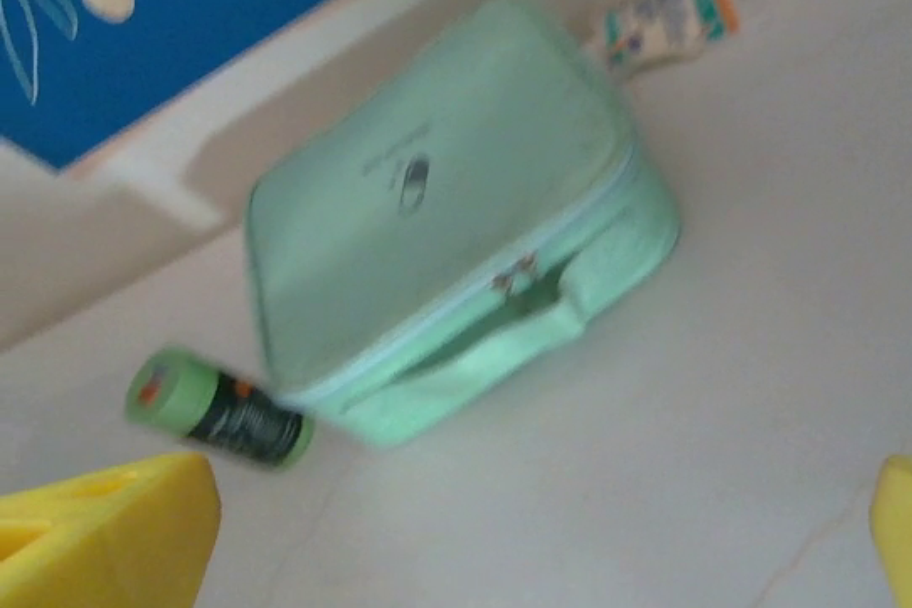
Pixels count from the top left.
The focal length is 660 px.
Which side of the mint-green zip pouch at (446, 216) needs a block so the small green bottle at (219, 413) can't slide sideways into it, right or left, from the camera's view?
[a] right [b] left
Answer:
[b] left
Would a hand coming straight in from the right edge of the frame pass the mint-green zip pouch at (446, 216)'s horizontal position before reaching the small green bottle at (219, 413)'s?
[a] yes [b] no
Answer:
[a] yes
